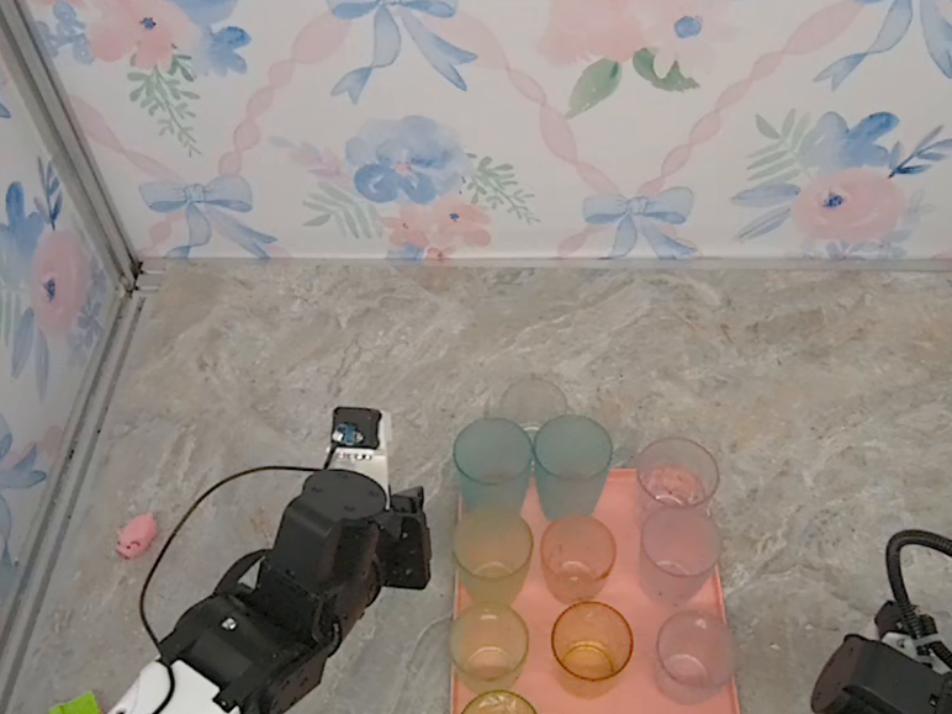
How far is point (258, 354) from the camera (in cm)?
115.0
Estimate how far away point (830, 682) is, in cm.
60.3
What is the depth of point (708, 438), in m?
1.07
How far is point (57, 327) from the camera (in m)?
1.12
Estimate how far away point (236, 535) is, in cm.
99.2
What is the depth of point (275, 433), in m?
1.07
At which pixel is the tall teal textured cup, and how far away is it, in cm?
(490, 458), 91.8 cm
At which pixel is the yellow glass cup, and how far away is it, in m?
(593, 643), 0.894 m
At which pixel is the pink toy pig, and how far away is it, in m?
(133, 539), 0.956 m
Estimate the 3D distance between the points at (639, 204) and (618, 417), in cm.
30.7
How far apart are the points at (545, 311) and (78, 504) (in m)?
0.60
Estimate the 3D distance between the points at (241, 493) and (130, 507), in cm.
11.8
